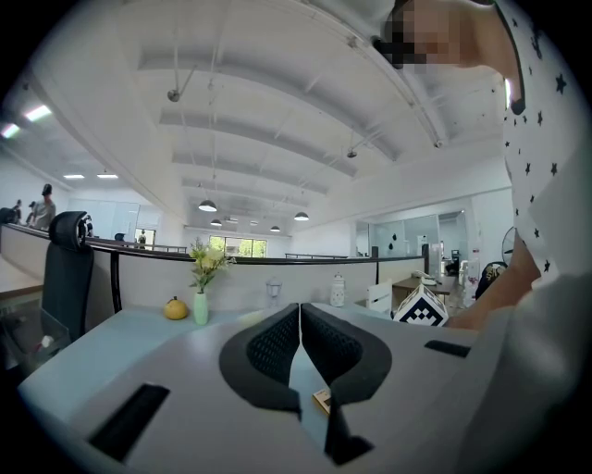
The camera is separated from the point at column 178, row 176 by 3.74m.
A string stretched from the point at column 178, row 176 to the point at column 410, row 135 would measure 6.84m.
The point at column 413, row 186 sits 2.77m from the camera.
